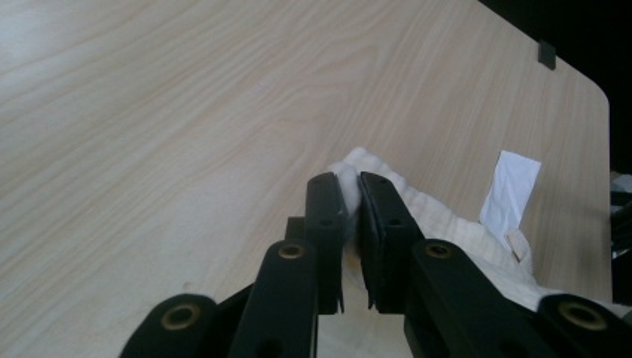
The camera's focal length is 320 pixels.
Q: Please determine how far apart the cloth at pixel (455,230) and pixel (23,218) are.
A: 214 mm
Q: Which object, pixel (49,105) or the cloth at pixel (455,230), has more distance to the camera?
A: the cloth at pixel (455,230)
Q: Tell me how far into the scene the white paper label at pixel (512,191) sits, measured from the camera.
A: 238 mm
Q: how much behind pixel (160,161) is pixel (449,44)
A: 140 mm
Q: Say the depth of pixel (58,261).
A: 132 mm
